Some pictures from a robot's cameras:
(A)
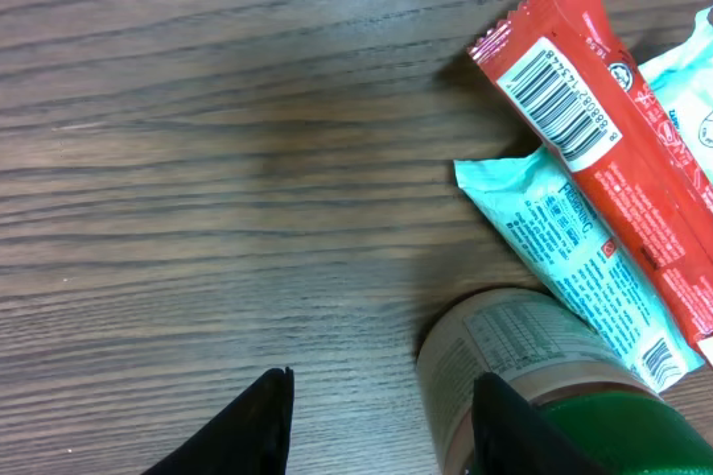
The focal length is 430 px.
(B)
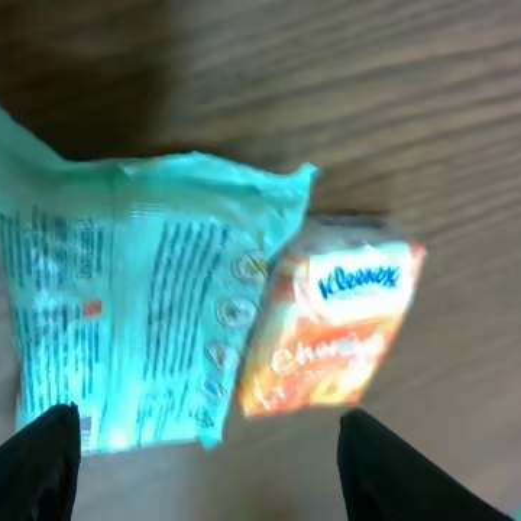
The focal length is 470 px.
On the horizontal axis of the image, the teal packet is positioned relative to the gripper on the left.
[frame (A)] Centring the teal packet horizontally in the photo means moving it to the left.
